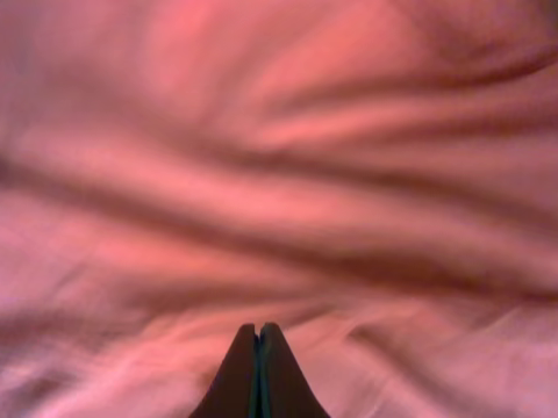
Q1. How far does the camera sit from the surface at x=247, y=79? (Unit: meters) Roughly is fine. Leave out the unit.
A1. 0.18

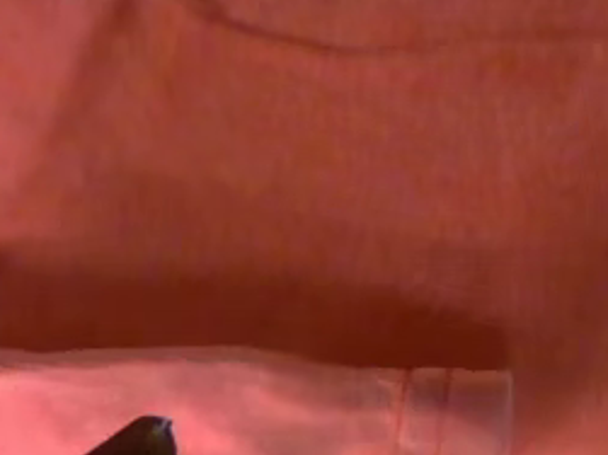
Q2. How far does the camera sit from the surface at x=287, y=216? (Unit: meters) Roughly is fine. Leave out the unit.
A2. 0.14

